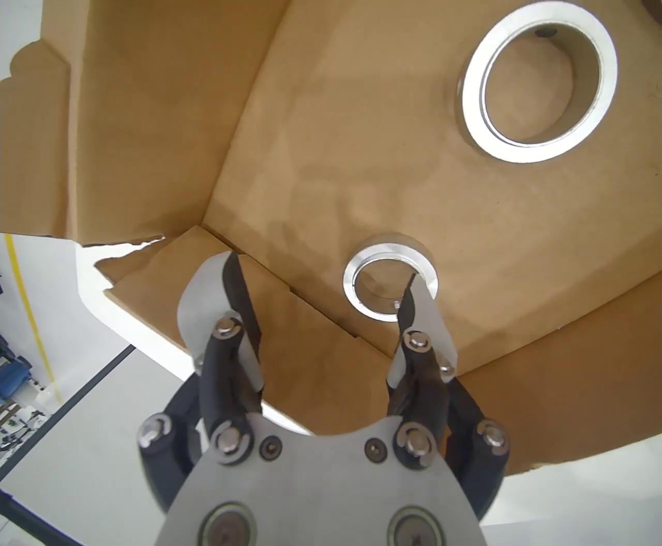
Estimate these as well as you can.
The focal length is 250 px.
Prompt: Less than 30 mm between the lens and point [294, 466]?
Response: no

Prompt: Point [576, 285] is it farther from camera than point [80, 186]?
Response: yes

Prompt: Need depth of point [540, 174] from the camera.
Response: approx. 97 mm

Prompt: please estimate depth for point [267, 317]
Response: approx. 142 mm

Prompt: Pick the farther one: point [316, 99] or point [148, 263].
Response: point [148, 263]

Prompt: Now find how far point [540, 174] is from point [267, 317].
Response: approx. 145 mm

